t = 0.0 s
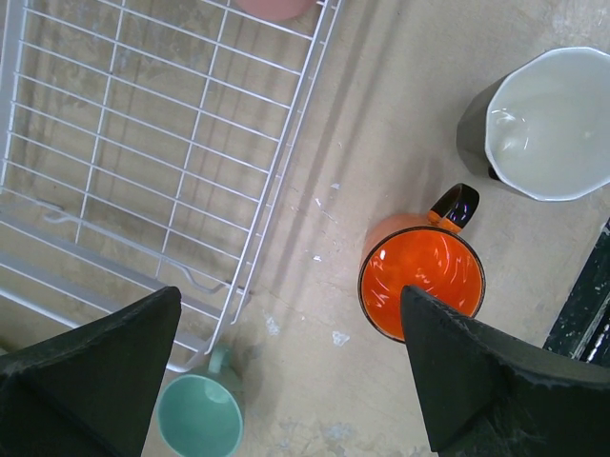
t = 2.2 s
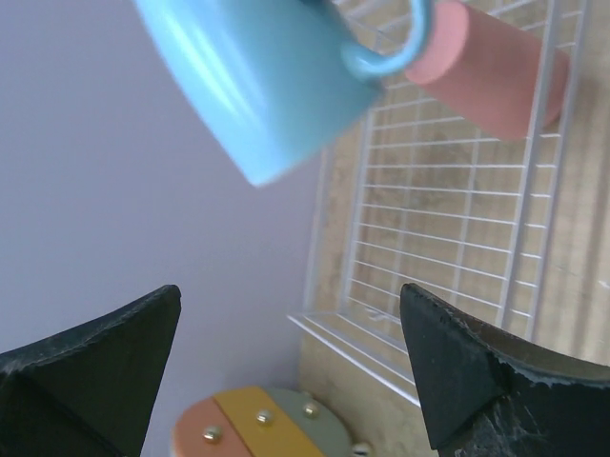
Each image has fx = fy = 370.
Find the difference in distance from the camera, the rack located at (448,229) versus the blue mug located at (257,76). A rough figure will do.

Roughly 30cm.

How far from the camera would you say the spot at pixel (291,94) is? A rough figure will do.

The depth is 15cm.

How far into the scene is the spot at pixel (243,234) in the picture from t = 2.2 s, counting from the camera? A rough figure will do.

It's 63cm away.

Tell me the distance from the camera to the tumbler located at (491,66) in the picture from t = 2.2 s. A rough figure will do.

Roughly 27cm from the viewpoint.

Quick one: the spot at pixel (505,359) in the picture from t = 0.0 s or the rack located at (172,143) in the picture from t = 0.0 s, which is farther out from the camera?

It would be the rack located at (172,143) in the picture from t = 0.0 s.

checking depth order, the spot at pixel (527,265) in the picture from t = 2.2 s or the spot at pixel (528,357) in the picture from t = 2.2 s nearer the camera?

That would be the spot at pixel (528,357) in the picture from t = 2.2 s.

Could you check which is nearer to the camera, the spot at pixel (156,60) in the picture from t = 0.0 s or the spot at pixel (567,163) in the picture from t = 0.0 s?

The closer one is the spot at pixel (567,163) in the picture from t = 0.0 s.

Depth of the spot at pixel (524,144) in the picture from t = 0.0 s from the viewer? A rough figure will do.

The spot at pixel (524,144) in the picture from t = 0.0 s sits about 31cm away.

